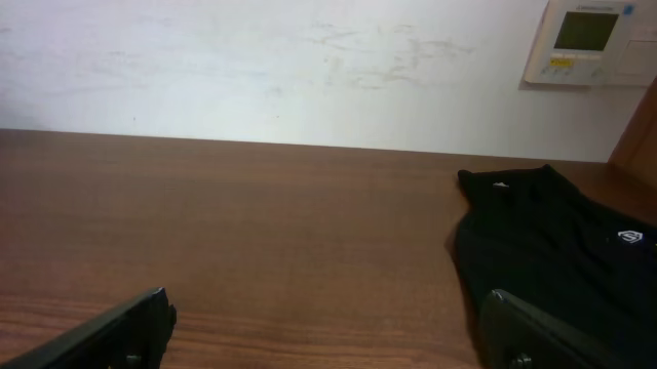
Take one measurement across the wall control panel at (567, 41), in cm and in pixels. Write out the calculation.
Real span ≈ 14.3 cm
Edge pixels: (535, 41), (627, 43)
Span in the image = √((627 − 535)² + (43 − 41)²) = 92 px
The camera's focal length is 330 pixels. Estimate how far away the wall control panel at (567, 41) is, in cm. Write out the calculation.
Depth = focal length × real span ÷ span in the image = 330 × 14.3 ÷ 92 = 51.3 cm
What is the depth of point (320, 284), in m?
0.33
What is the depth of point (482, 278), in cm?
33.8
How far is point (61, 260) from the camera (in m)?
0.34
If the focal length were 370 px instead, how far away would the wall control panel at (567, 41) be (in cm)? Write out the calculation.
Depth = focal length × real span ÷ span in the image = 370 × 14.3 ÷ 92 = 57.5 cm
